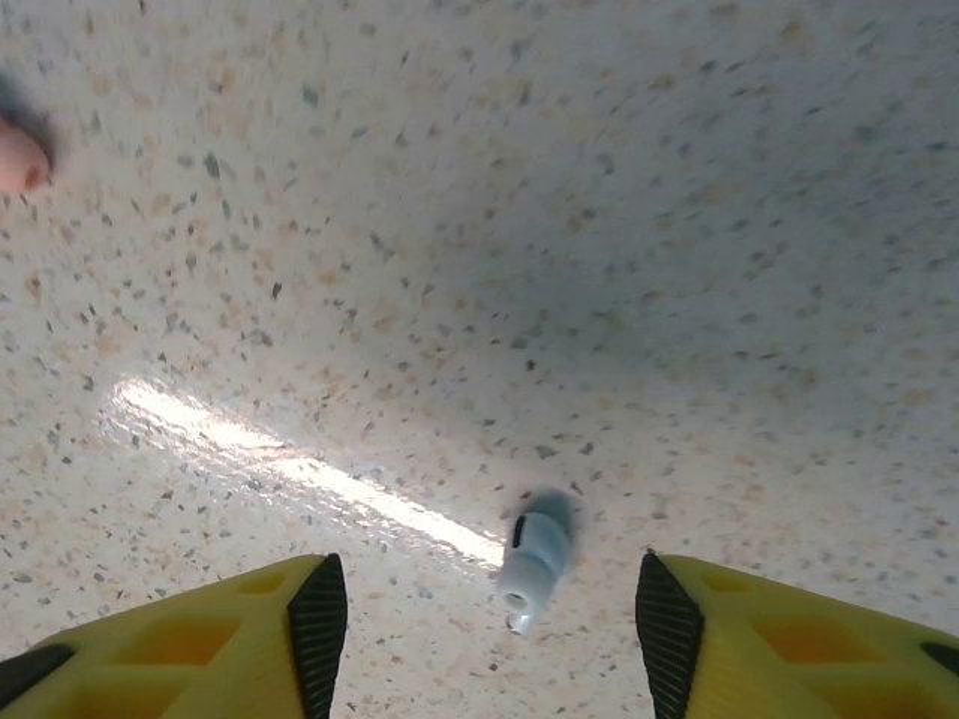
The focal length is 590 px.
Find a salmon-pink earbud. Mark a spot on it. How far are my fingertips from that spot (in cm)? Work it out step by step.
Where the fingertips would meet: at (490, 583), depth ≈ 9.3 cm
Salmon-pink earbud: at (24, 165), depth ≈ 12.2 cm
Forward = object depth - fingertip depth = 12.2 - 9.3 = 2.9 cm
Right of the fingertips ≈ -9.7 cm
Down from the fingertips ≈ -7.7 cm
Total distance = sqrt(forward^2 + right^2 + down^2) = sqrt(2.9^2 + (-9.7)^2 + (-7.7)^2) = 12.7 cm
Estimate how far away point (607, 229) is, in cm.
12.6
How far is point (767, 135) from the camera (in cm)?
12.0
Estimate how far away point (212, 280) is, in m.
0.132
